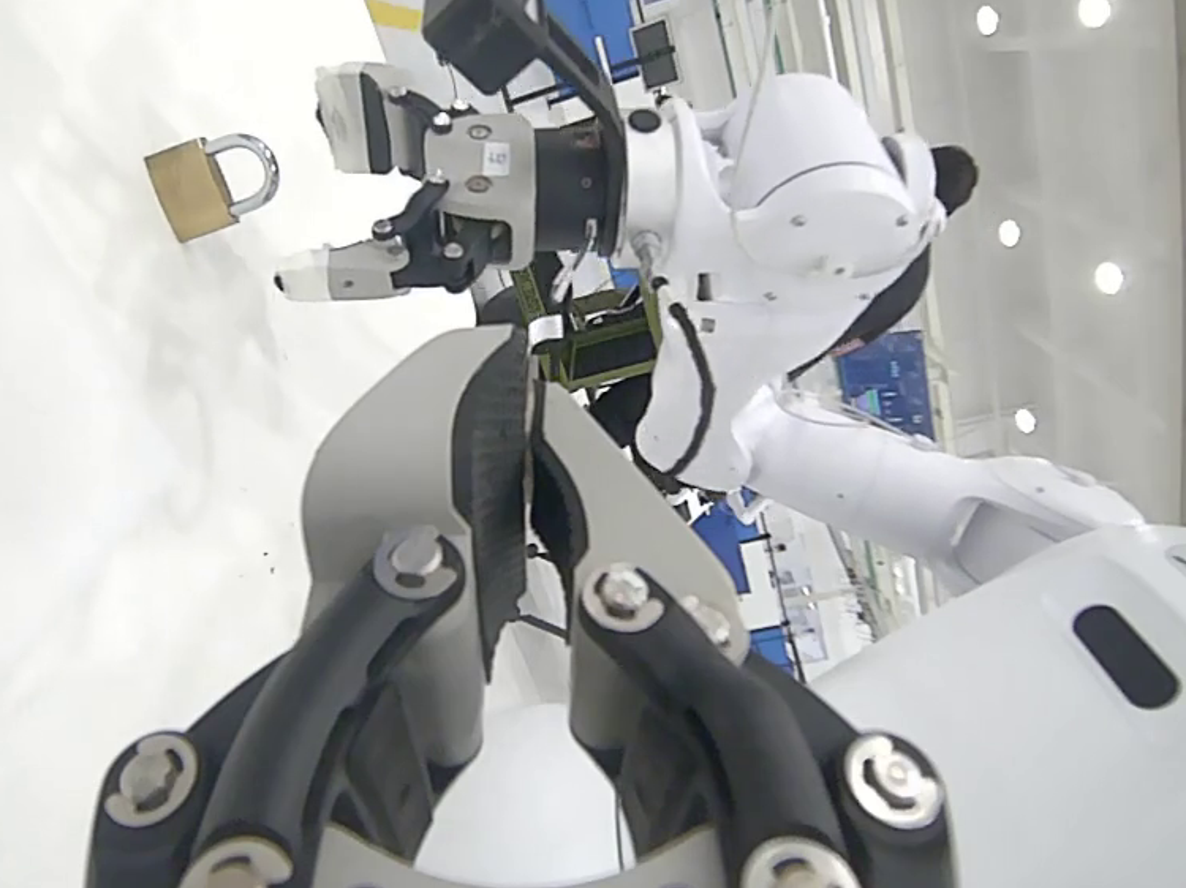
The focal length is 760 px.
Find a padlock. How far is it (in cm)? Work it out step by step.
Pixel: (196, 185)
Edge pixels: (203, 137), (232, 224)
Size in pixels = √((232 - 203)² + (224 - 137)²) = 92 px
Real size ≈ 4.3 cm
Depth = focal length · real size / size in pixels = 760 · 4.3 / 92 = 35.5 cm
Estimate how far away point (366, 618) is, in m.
0.08
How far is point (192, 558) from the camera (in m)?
0.34
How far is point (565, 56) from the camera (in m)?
0.28
